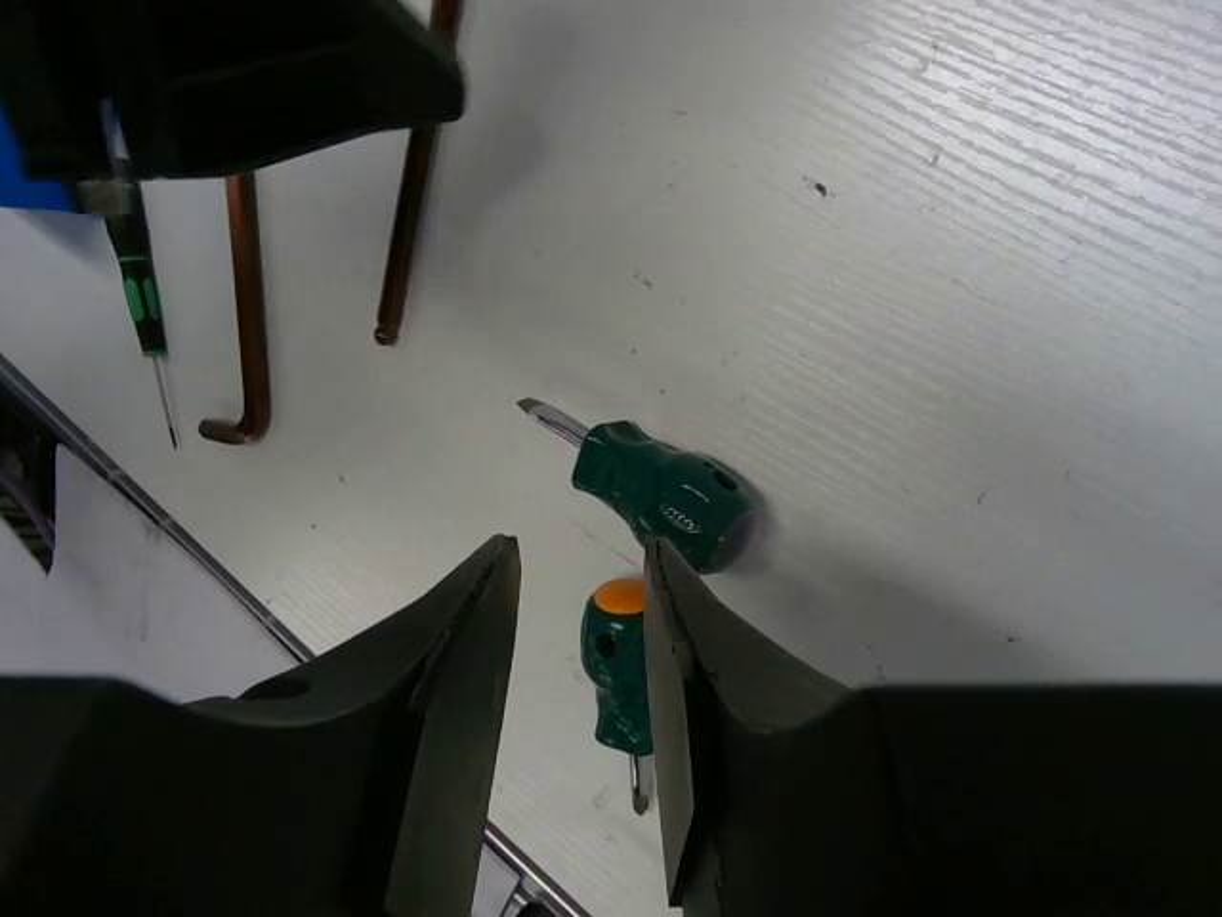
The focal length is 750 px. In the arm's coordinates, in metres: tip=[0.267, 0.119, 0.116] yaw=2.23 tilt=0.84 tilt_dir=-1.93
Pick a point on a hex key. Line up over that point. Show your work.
Hex key: pixel (252, 342)
Where the gripper would land: (758, 466)
Offset right in the picture ≈ -0.244 m
Offset up in the picture ≈ 0.033 m
Picture right, in the arm's axes = (cos(yaw), sin(yaw)) = (cos(2.23), sin(2.23)) = (-0.612, 0.790)
Picture up, in the arm's axes = (-sin(yaw), cos(yaw)) = (-0.790, -0.612)
Move = offset right × picture right + offset up × picture up = -0.244 × (-0.612, 0.790) + 0.033 × (-0.790, -0.612) = (0.123, -0.213) m
Target = tip + move = (0.267, 0.119) + (0.123, -0.213) = (0.390, -0.094) m
Distance to move = √(0.123² + (-0.213)²) = 0.246 m
Lined up before the move (within 0.02 m)? 0.246 ≥ 0.02, so no
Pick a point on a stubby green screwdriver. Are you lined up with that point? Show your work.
Stubby green screwdriver: pixel (673, 495)
Where the gripper would land: (758, 466)
Offset right in the picture ≈ -0.017 m
Offset up in the picture ≈ -0.006 m
Picture right, in the arm's axes = (cos(yaw), sin(yaw)) = (cos(2.23), sin(2.23)) = (-0.612, 0.790)
Picture up, in the arm's axes = (-sin(yaw), cos(yaw)) = (-0.790, -0.612)
Move = offset right × picture right + offset up × picture up = -0.017 × (-0.612, 0.790) + (-0.006) × (-0.790, -0.612) = (0.015, -0.010) m
Target = tip + move = (0.267, 0.119) + (0.015, -0.010) = (0.282, 0.109) m
Distance to move = √(0.015² + (-0.010)²) = 0.018 m
Lined up (within 0.02 m)? 0.018 < 0.02, so yes
